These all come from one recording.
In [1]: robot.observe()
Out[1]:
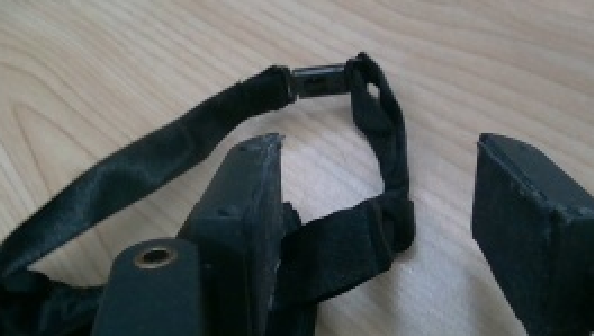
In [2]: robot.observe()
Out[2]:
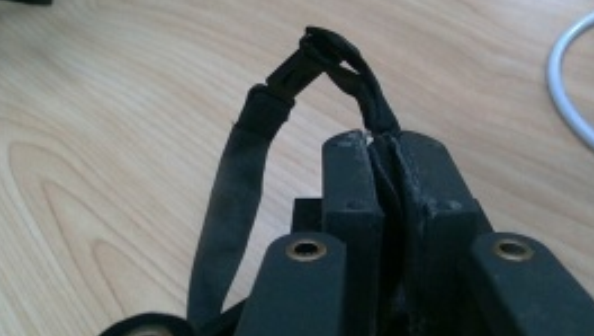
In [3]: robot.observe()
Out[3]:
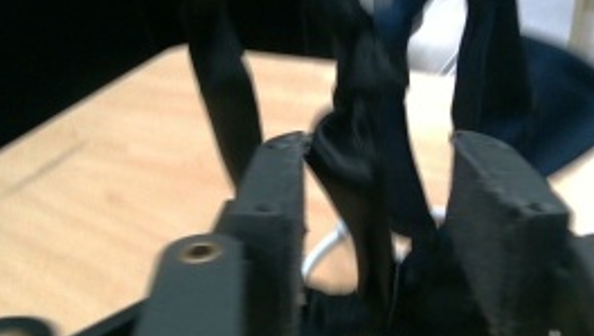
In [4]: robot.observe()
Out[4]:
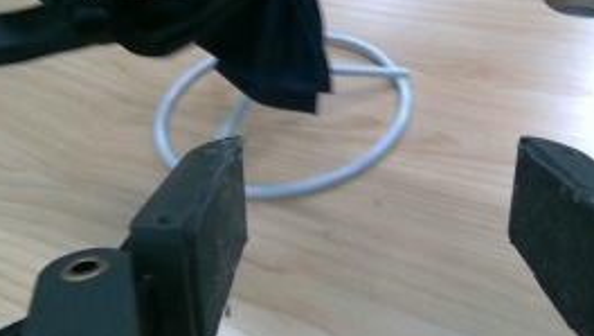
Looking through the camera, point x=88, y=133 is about 0.27 meters away.
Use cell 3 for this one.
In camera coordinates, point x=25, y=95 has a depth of 1.13 meters.
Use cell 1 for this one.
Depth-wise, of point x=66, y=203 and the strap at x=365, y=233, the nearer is the strap at x=365, y=233.
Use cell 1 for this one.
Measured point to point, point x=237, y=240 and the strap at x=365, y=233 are 0.03 meters apart.
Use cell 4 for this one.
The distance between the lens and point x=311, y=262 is 0.19 meters.
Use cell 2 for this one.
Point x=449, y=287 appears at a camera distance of 0.08 meters.
